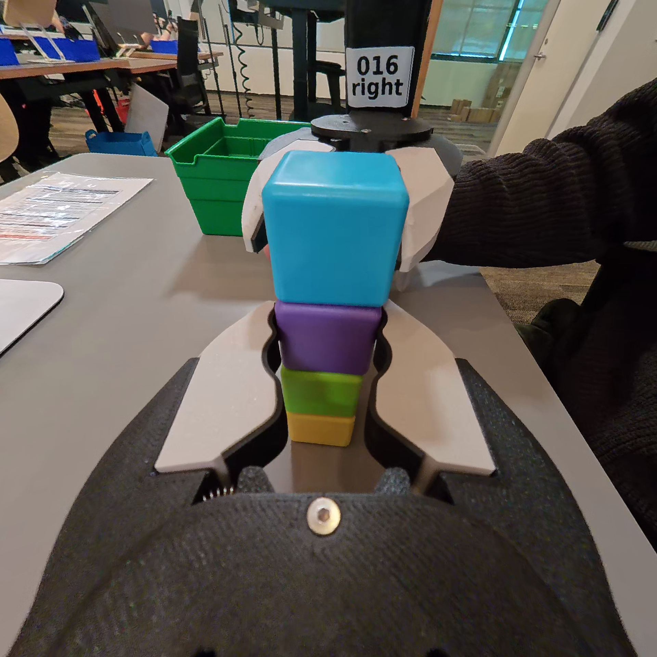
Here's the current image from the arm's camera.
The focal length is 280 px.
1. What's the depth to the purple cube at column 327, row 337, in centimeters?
11.5 centimeters from the camera.
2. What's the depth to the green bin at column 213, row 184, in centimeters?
33.1 centimeters from the camera.
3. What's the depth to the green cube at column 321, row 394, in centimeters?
14.4 centimeters from the camera.
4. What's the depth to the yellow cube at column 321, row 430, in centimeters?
17.2 centimeters from the camera.
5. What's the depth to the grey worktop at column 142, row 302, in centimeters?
28.6 centimeters from the camera.
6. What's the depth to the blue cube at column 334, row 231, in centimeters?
8.4 centimeters from the camera.
